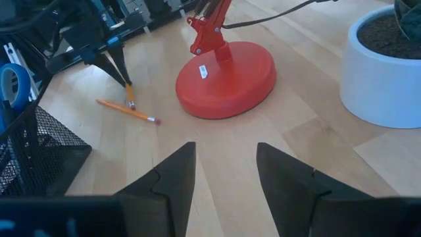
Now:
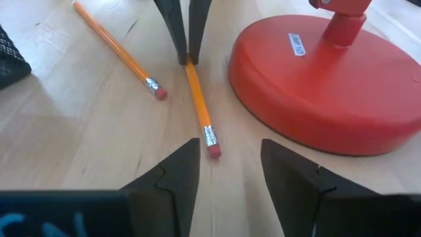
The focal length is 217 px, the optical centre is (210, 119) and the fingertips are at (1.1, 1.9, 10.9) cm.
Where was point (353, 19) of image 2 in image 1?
[222, 47]
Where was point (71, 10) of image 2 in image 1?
[93, 105]
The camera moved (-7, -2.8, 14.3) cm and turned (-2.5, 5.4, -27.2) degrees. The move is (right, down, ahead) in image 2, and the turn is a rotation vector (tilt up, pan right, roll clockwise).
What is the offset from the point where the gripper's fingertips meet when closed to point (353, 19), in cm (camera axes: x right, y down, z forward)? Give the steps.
Same point in image 1: (222, 47)
Lens distortion: small
With the camera's turn undone = (222, 47) rotated by (2.5, -5.4, 27.2) degrees = (236, 46)
Shift in x = 236 - 353 = -117 px
Pixels from centre = 236 - 210 = 26 px
Depth = (focal length * move right - pixels from centre * move ahead) / shift = (217 * (-7) - 26 * 14.3) / (-117) = (-1519 - 371.8) / (-117) = -1890.8 / (-117) = 16.2 cm
Right of the camera ~ 10.8 cm
Down from the camera ~ -7.6 cm
From the fingertips = (right, down, depth) - fingertips = (10.8, -7.6, 16.2) - (1.1, 1.9, 10.9) = (9.7, -9.5, 5.3) cm
Would the fingertips close on that exact spot? no
